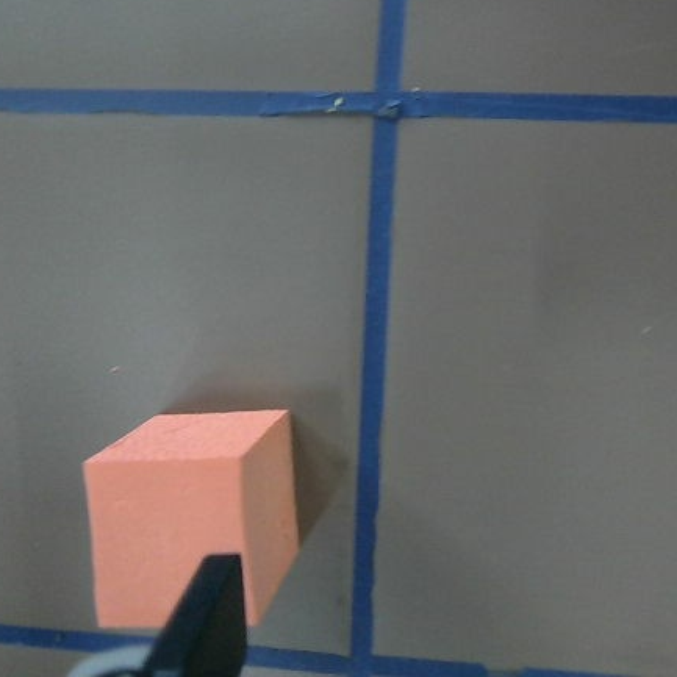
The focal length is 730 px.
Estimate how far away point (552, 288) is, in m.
0.286
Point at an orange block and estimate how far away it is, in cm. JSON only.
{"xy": [189, 488], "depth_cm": 24.5}
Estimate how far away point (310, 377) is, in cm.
30.0
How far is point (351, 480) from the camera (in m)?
0.304
